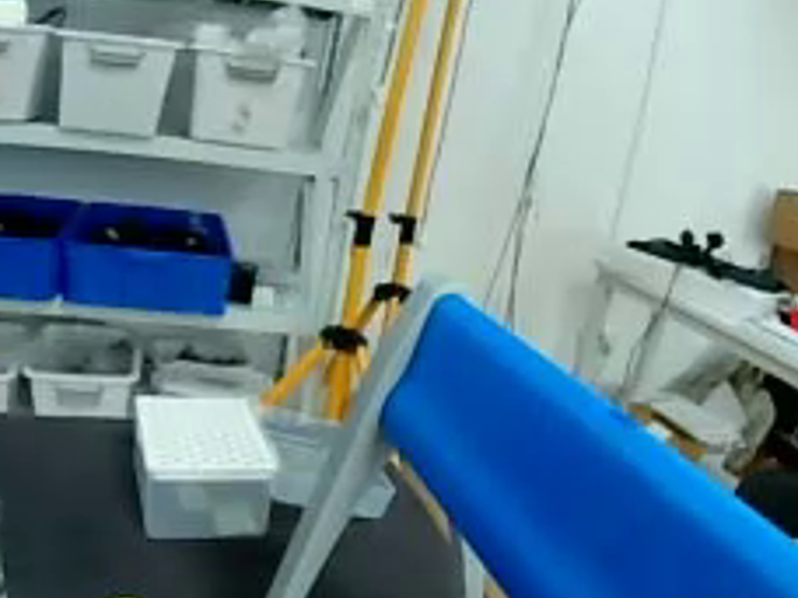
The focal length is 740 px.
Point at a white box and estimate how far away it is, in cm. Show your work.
Location: (208, 463)
Edges: (138, 466), (278, 466)
Apparent size = 278 - 138 = 140 px
Real size ≈ 10.9 cm
Distance = focal length · real size / apparent size = 740 · 10.9 / 140 = 57.6 cm
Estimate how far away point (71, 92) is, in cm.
147.4
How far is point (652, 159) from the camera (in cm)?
278.2
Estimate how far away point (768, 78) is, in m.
2.84
